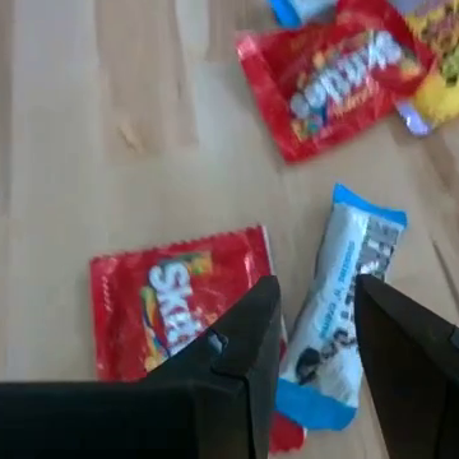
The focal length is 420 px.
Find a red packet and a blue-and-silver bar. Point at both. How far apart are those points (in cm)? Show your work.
Red packet: pixel (181, 306), depth ≈ 15.6 cm
Blue-and-silver bar: pixel (352, 255), depth ≈ 15.2 cm
Offset across the image ≈ 6.7 cm
Depth offset = 15.6 - 15.2 = 0.4 cm
Total distance = √(offset across the image² + depth offset²) = √(6.7² + 0.4²) = 6.7 cm
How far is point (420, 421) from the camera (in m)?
0.069
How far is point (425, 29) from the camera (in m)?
0.193
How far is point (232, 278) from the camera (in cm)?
16.2
